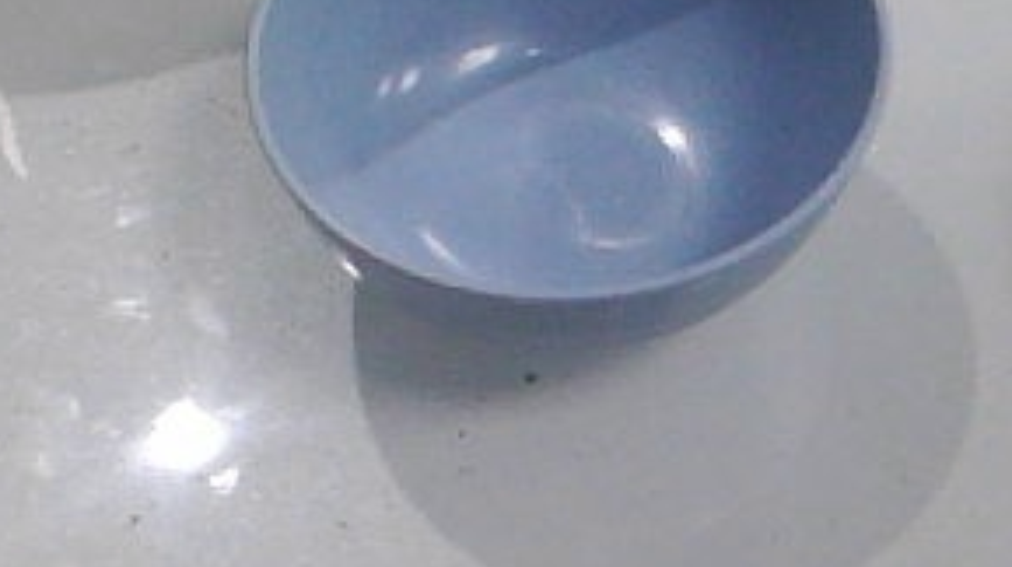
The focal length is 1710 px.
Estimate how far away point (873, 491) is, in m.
0.36
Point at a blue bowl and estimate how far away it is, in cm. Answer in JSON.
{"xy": [562, 64], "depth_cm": 42.1}
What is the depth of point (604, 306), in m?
0.33
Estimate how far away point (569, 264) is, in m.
0.40
